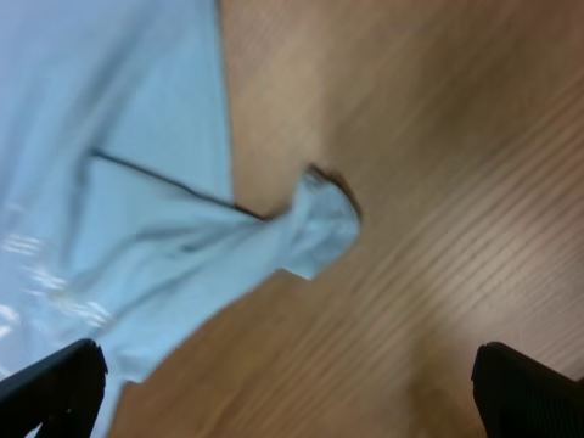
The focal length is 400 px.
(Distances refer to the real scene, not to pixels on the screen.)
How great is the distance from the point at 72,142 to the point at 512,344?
387mm

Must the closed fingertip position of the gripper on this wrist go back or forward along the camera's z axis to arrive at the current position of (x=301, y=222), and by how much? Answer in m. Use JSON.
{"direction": "forward", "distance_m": 0.211}

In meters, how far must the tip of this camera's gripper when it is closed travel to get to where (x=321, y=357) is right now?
0.272

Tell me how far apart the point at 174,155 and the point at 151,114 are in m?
0.033

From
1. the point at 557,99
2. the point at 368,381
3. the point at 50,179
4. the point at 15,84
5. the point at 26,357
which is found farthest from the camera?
the point at 26,357

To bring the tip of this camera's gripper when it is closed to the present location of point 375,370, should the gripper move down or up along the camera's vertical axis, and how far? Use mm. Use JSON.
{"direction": "down", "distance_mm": 98}

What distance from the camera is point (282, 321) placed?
34.2 cm

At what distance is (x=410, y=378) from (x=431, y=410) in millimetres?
40

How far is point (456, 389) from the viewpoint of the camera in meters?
0.342

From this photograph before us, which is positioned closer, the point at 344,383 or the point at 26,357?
the point at 344,383

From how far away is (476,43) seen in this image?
0.245m

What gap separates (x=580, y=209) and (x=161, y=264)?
32.2 centimetres

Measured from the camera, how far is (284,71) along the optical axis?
0.876 ft

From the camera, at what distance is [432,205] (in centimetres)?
28.6

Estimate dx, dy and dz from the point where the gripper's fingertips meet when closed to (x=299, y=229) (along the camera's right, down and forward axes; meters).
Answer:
(0.007, -0.026, 0.213)

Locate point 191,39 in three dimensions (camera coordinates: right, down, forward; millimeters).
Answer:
(-69, -123, 268)

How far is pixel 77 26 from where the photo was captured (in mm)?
276

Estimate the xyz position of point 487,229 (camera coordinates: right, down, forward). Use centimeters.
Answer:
(14.2, 0.7, 28.7)

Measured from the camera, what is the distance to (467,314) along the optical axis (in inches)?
12.36

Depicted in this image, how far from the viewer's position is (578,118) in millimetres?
252

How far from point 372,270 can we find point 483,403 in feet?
0.726

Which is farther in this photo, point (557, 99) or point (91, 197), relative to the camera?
point (91, 197)

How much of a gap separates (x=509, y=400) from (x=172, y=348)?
0.343m

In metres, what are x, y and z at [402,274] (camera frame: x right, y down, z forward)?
(0.086, 0.043, 0.310)

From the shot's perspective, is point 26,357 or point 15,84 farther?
point 26,357

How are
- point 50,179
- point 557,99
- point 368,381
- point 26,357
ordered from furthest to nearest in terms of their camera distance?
point 26,357 > point 368,381 > point 50,179 > point 557,99

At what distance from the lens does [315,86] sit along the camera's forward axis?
268 millimetres
